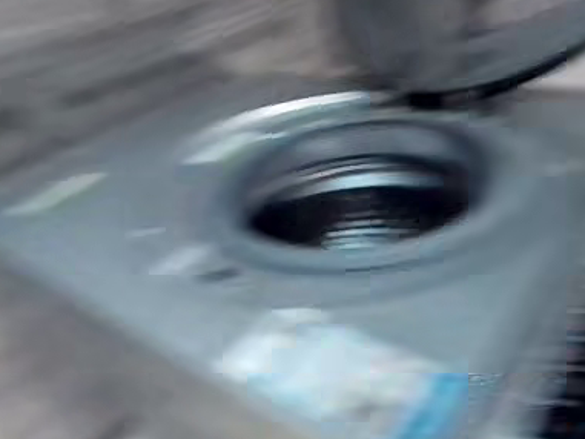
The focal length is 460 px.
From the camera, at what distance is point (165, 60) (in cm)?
81.1

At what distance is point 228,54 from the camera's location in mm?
919

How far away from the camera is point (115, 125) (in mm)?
734

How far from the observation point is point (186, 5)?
2.800ft

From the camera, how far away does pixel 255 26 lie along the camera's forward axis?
3.222 ft

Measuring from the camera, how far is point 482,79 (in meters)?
0.678

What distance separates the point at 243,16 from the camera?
0.957m

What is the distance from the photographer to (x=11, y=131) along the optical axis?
0.614m

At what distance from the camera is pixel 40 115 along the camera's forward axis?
0.645 meters
